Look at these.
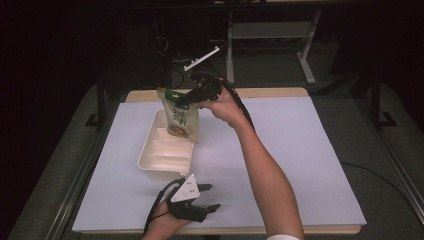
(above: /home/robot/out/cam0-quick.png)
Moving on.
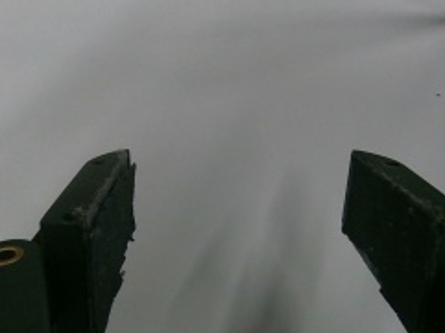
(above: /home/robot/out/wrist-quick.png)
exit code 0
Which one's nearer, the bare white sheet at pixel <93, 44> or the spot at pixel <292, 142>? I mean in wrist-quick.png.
the spot at pixel <292, 142>
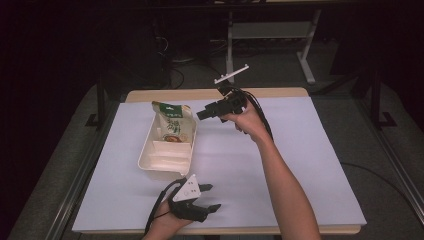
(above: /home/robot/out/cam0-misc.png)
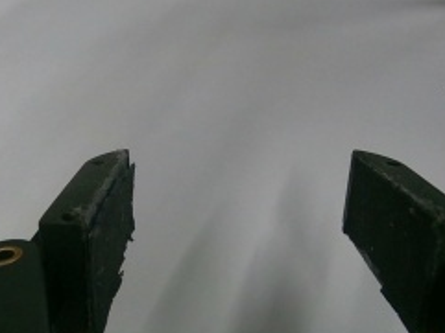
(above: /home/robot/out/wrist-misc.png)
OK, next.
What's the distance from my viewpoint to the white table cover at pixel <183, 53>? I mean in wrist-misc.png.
~7.8 in
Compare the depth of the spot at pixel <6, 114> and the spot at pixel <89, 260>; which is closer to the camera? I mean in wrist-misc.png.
the spot at pixel <89, 260>
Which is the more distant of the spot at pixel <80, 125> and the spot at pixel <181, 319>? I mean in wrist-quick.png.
the spot at pixel <80, 125>
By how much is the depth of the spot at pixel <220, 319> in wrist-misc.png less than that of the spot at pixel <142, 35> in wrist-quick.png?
3.7 in
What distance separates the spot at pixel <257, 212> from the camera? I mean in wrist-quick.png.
~6.1 in
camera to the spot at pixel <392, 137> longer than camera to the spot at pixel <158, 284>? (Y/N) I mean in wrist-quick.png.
Y
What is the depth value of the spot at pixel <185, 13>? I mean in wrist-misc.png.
~8.6 in
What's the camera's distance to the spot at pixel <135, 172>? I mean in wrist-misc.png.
~6.1 in
